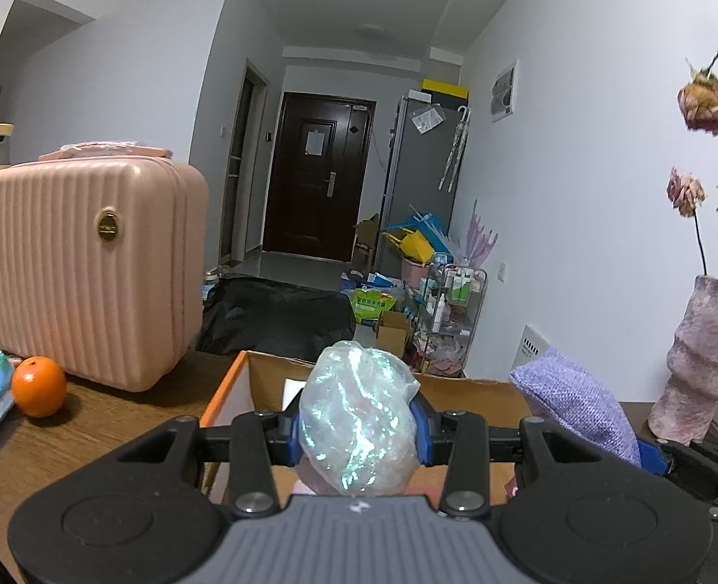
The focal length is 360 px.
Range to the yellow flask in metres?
Yellow flask not found.
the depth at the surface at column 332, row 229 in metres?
4.67 metres.
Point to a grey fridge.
column 421, row 179
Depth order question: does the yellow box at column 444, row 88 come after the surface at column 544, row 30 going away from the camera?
Yep.
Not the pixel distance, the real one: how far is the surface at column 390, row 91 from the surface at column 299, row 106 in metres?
1.18 metres.
